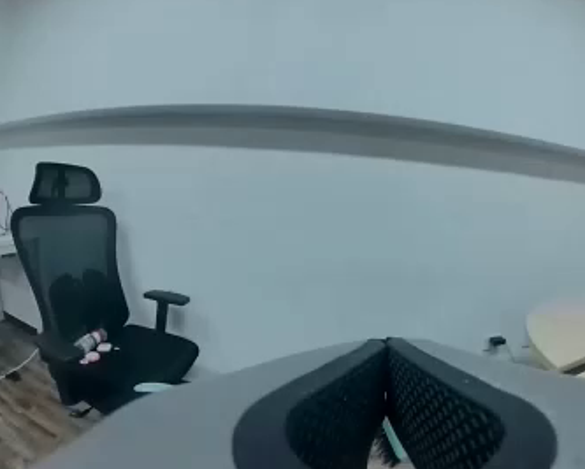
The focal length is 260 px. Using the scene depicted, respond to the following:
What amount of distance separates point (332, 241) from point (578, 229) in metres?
1.437

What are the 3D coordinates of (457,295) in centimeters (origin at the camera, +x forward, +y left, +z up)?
(113.6, -79.5, -33.4)

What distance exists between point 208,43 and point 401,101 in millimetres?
938

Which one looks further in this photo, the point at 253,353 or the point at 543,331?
the point at 253,353

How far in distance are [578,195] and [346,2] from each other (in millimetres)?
1663

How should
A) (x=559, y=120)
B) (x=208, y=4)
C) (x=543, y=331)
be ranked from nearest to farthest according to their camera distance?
(x=543, y=331) < (x=559, y=120) < (x=208, y=4)

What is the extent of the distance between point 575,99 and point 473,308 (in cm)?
128.5

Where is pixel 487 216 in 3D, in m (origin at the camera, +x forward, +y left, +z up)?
(1.056, -0.941, 0.069)

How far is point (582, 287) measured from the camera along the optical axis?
3.140ft

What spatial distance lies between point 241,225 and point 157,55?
37.05 inches

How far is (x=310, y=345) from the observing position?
1.319 metres

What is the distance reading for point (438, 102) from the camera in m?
0.915

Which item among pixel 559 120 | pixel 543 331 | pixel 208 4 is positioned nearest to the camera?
pixel 543 331

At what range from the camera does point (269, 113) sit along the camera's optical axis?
1171mm

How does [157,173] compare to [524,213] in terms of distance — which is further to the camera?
[157,173]

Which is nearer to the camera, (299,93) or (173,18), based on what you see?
(299,93)

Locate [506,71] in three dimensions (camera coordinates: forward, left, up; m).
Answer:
(0.812, -0.950, 0.777)

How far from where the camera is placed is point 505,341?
1.061 meters

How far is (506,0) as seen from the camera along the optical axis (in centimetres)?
74.4

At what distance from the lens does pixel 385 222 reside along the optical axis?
1169 mm

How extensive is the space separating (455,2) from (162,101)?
1489 mm

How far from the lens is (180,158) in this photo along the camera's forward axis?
1350 mm

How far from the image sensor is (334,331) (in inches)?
50.51
